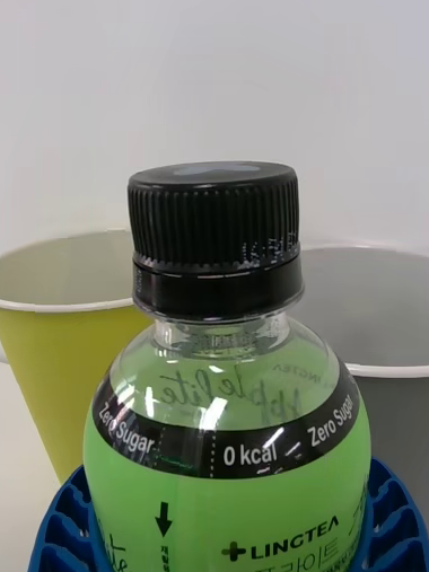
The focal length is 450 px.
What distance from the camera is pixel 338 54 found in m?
0.342

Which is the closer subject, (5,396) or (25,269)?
(25,269)

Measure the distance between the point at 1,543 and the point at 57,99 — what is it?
1.393 ft

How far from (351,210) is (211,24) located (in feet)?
0.628

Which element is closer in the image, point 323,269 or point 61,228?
point 323,269

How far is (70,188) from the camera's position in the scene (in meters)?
0.496

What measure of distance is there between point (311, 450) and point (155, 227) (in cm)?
5.3

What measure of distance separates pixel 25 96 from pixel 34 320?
29.3 centimetres

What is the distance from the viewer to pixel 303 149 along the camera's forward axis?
37.7 cm

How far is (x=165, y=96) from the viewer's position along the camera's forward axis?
41.2cm

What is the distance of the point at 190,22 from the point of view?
381 millimetres

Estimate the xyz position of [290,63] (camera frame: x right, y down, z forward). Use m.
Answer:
(0.060, -0.176, 0.359)

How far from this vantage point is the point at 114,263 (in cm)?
46.5

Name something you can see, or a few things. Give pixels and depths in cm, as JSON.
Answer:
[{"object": "PET bottle", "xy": [233, 492], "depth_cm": 8.0}]

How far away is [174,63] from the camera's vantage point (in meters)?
0.398

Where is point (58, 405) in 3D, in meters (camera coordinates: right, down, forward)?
(-0.119, 0.091, 0.336)

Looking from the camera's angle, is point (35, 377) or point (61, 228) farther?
point (61, 228)

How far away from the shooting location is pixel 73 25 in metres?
0.426
